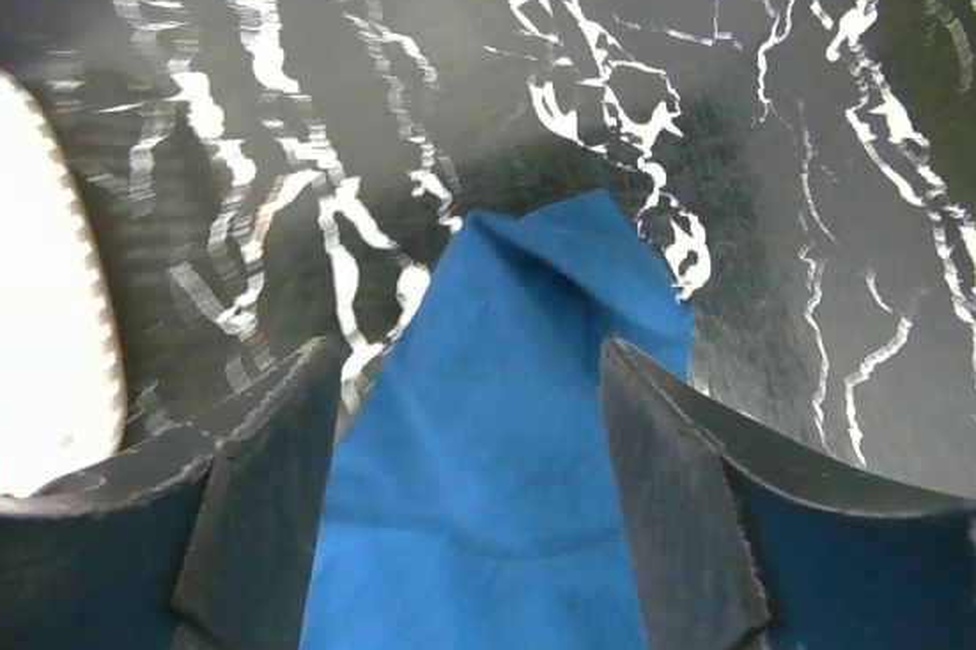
Is the blue cloth located at 473,560 positioned less than 30cm from the arm's fingertips? (yes/no) -> Yes
